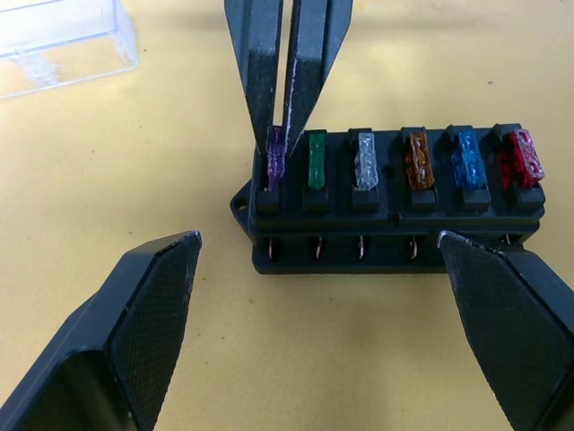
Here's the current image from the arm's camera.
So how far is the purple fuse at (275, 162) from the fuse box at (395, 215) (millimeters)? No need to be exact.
41 millimetres.
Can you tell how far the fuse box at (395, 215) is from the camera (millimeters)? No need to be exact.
110 millimetres.
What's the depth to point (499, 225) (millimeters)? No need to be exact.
109 millimetres.
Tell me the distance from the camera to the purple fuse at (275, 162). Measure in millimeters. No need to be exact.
110 millimetres.
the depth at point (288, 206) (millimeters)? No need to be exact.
113 millimetres.
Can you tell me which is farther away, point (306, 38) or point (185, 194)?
Point (185, 194).
